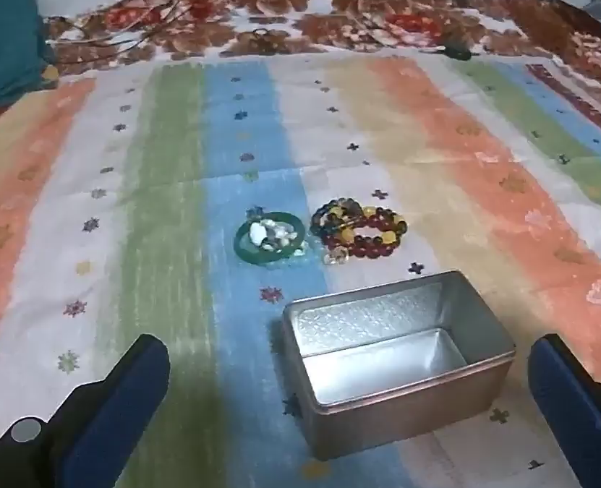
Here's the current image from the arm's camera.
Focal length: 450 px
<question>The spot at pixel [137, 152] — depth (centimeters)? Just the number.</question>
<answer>57.0</answer>
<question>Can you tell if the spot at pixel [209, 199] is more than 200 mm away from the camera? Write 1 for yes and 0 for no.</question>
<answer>1</answer>
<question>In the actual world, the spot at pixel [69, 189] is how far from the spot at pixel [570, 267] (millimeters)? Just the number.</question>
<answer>597</answer>
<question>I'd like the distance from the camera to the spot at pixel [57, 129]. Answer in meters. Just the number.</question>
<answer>0.616</answer>
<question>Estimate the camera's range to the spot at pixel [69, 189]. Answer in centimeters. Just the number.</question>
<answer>50.3</answer>
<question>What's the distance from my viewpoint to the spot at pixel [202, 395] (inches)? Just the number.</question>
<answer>12.5</answer>
